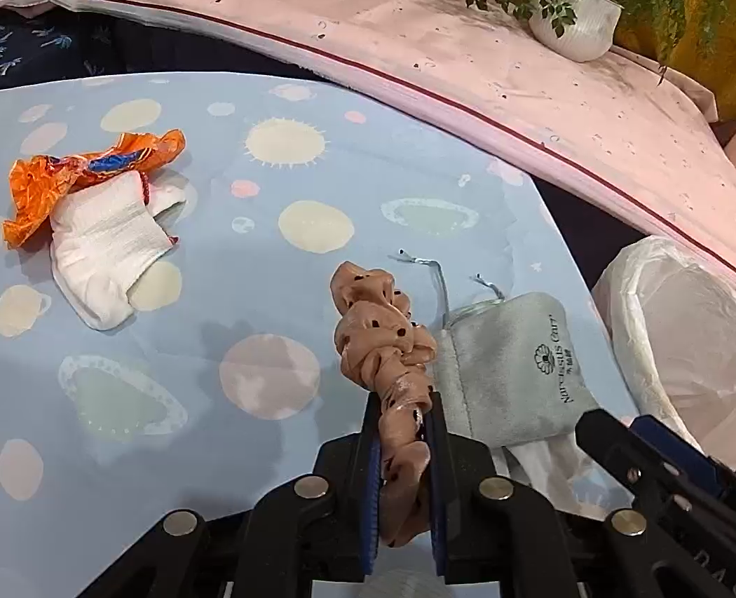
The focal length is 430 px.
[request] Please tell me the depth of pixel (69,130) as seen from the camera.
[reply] 275 millimetres
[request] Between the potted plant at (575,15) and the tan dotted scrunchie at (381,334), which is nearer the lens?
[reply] the tan dotted scrunchie
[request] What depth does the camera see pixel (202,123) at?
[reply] 307 millimetres
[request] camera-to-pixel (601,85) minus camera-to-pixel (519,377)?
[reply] 371 millimetres
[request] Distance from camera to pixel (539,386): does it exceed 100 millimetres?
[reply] yep
